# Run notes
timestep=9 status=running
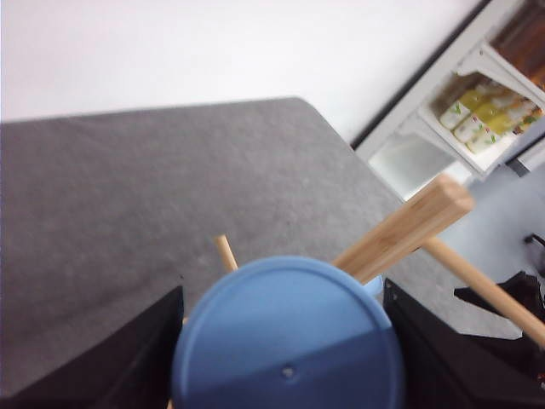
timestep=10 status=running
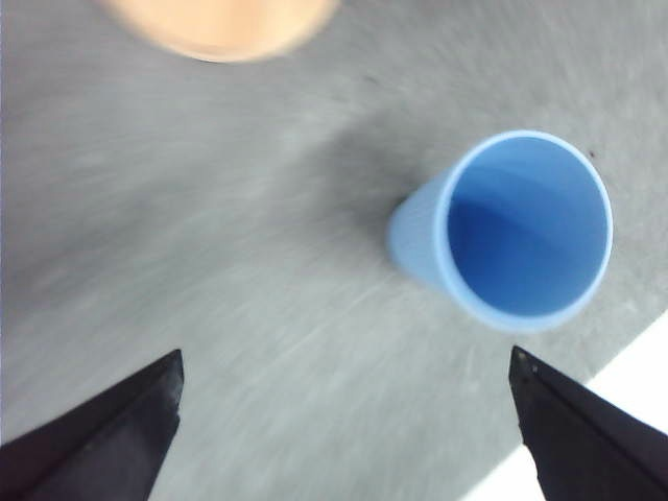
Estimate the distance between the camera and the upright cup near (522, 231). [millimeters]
259 mm
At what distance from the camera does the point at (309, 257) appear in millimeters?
294 mm
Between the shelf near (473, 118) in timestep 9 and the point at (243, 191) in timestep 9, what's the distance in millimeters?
1218 mm
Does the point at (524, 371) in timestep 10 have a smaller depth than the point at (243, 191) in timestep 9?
yes
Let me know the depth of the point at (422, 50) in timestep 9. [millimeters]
1245 mm
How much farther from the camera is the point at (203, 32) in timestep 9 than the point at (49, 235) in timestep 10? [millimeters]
335 mm
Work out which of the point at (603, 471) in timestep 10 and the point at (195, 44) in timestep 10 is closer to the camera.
the point at (603, 471) in timestep 10
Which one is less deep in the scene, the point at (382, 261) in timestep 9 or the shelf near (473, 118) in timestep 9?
the point at (382, 261) in timestep 9
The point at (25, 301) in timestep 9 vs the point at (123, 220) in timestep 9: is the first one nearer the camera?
yes
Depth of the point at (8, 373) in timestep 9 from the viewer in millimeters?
339 mm
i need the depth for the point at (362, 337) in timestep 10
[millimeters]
300 mm
